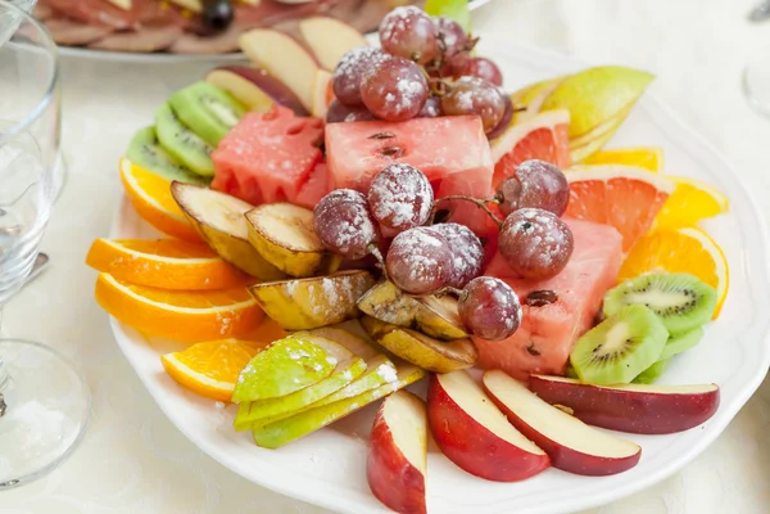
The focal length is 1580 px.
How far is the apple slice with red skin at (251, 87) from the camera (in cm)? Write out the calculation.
Edge pixels: (225, 66), (304, 116)
Physical size ≈ 4.4 cm
Size in pixels = sqrt((304 - 225)^2 + (116 - 66)^2) = 93 px
Depth = focal length * physical size / size in pixels = 1580 * 4.4 / 93 = 74.8 cm
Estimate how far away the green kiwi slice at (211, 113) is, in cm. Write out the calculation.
Edge pixels: (178, 90), (229, 130)
Physical size ≈ 3.0 cm
Size in pixels = sqrt((229 - 178)^2 + (130 - 90)^2) = 65 px
Depth = focal length * physical size / size in pixels = 1580 * 3.0 / 65 = 72.9 cm
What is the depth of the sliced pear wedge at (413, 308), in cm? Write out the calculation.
Edge pixels: (357, 307), (468, 334)
Physical size ≈ 4.4 cm
Size in pixels = sqrt((468 - 357)^2 + (334 - 307)^2) = 114 px
Depth = focal length * physical size / size in pixels = 1580 * 4.4 / 114 = 61.0 cm
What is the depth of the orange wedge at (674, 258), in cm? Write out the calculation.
Edge pixels: (625, 258), (726, 298)
Physical size ≈ 4.6 cm
Size in pixels = sqrt((726 - 625)^2 + (298 - 258)^2) = 109 px
Depth = focal length * physical size / size in pixels = 1580 * 4.6 / 109 = 66.7 cm
